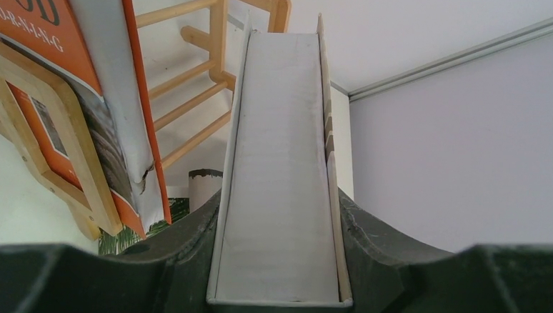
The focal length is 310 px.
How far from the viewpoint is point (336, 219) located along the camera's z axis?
4.16 inches

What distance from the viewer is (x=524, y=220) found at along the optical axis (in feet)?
2.254

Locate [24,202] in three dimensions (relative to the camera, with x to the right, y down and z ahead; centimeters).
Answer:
(-31.5, 5.8, 39.0)

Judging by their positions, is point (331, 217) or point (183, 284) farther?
point (331, 217)

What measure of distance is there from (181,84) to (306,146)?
1.681ft

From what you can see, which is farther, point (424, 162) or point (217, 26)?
point (424, 162)

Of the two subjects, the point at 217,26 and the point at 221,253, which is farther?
the point at 217,26

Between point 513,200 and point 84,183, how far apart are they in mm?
858

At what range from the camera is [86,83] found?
21.8 cm

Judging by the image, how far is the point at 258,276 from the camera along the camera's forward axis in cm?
9.1

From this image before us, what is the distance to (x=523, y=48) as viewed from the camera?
0.757m

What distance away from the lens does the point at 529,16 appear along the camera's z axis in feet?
2.317

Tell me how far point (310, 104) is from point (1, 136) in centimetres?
43.6

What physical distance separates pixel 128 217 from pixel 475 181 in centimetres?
80.5

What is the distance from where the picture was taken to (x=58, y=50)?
21.5 cm

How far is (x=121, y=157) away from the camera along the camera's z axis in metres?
0.253

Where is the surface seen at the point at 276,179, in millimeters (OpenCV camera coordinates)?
(0, 8, 112)

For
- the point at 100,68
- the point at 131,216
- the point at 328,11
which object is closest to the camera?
the point at 100,68

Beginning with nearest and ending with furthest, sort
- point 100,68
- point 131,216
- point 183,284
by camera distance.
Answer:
point 183,284 < point 100,68 < point 131,216

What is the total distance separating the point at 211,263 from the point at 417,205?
2.912 ft

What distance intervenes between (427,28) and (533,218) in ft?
1.675

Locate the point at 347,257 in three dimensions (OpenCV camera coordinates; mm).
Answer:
(22, 32, 96)

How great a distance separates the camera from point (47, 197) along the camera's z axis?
0.407 meters
